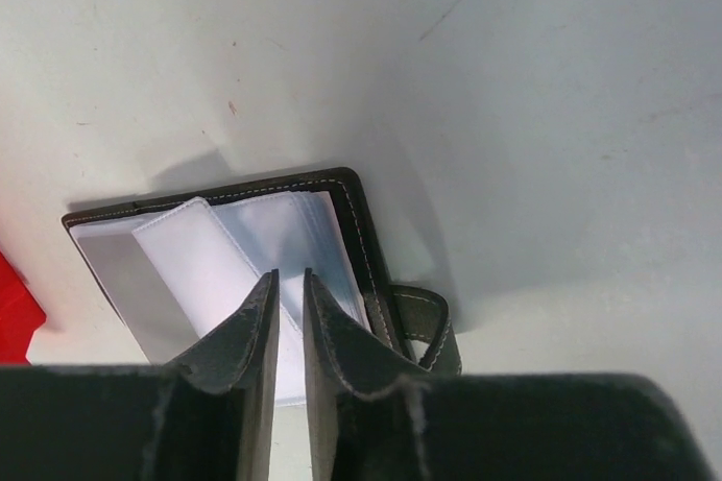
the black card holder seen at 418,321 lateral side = Right
